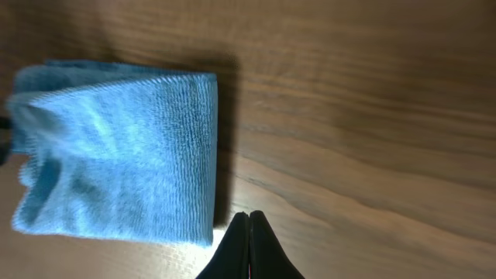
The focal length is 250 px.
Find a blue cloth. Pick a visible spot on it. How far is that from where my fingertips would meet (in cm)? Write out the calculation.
Where the fingertips would meet: at (245, 230), depth ≈ 9.5 cm
Blue cloth: at (114, 120), depth ≈ 15.3 cm
Ahead = object depth - fingertip depth = 15.3 - 9.5 = 5.8 cm
Right of the fingertips ≈ -8.0 cm
Down from the fingertips ≈ -4.6 cm
Distance = √(ahead² + right² + down²) = √(5.8² + (-8.0)² + (-4.6)²) = 10.9 cm
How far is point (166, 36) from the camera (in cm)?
18.3
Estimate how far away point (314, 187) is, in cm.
16.4
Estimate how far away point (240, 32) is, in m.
0.17
